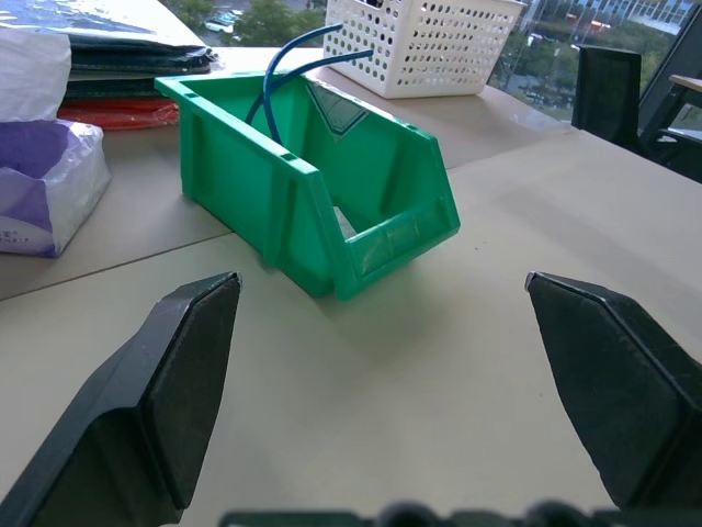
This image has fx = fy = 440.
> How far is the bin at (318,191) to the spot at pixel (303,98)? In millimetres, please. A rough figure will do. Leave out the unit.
146
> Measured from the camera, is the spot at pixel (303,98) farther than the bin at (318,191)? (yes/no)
Yes
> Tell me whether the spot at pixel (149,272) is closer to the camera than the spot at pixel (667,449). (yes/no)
No
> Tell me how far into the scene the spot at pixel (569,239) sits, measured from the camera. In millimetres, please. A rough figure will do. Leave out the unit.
386
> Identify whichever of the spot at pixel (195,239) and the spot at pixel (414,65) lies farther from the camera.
spot at pixel (414,65)
